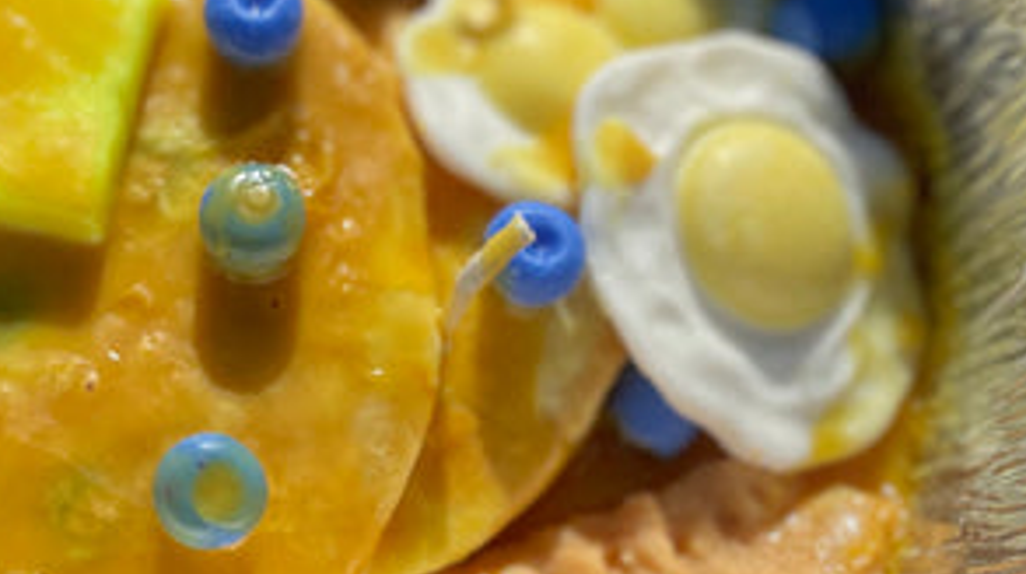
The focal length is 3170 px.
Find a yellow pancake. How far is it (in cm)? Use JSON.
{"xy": [5, 386], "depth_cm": 31.3}
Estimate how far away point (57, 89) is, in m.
0.319
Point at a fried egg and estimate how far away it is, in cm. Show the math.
Pixel: (751, 246)
Edges: (660, 47), (845, 456)
Size in the image = sqrt((845 - 660)^2 + (456 - 47)^2) = 449 px
Actual size: about 4.7 cm
Distance from the camera = focal length * actual size / size in the image = 3170 * 4.7 / 449 = 33.2 cm
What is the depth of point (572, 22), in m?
0.342
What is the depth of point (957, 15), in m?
0.346
